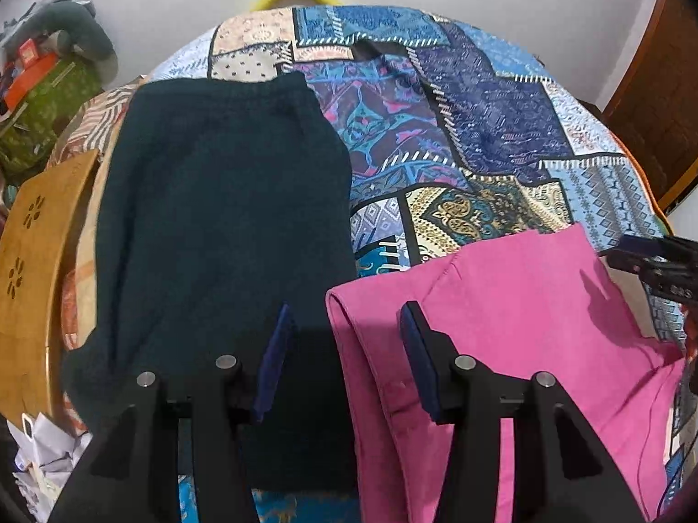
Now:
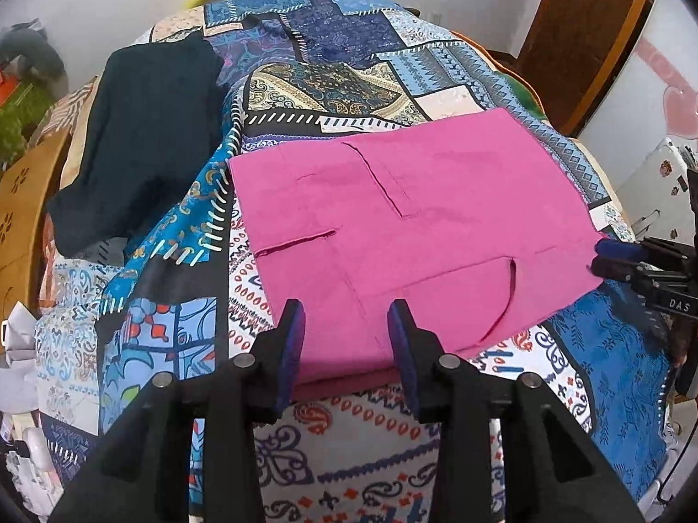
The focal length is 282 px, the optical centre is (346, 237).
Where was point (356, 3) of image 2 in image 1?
[508, 59]
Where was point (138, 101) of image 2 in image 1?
[183, 231]
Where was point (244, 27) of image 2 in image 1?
[355, 58]
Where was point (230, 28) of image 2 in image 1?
[335, 55]
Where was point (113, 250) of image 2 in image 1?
hidden
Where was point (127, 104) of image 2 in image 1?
[161, 227]
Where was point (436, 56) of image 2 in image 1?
[606, 183]
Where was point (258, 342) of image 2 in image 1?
on the gripper
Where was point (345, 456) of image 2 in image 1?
out of view
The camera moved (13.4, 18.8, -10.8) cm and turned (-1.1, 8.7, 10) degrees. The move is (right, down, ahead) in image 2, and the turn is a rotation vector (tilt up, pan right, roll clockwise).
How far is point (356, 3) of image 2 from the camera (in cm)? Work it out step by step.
In image 1: (508, 59)
Lens distortion: too large to triangulate
Depth ≈ 46.5 cm
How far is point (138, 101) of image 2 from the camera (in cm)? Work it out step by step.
In image 1: (183, 231)
Lens distortion: too large to triangulate
Depth ≈ 25.4 cm
